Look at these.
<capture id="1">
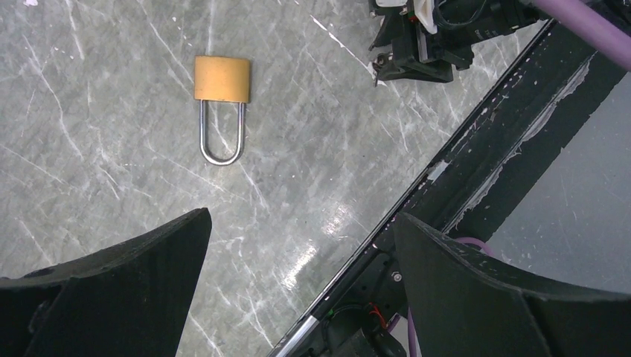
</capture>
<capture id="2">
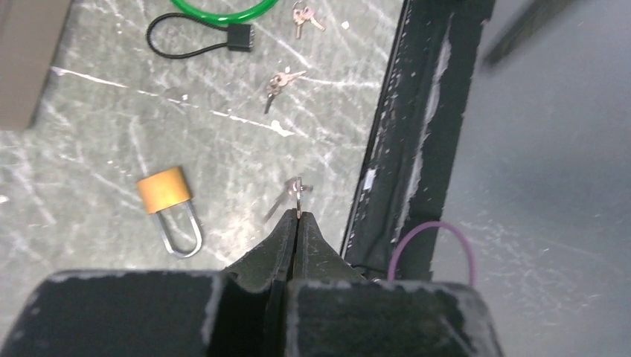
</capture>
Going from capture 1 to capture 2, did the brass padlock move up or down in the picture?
down
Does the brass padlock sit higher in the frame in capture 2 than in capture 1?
no
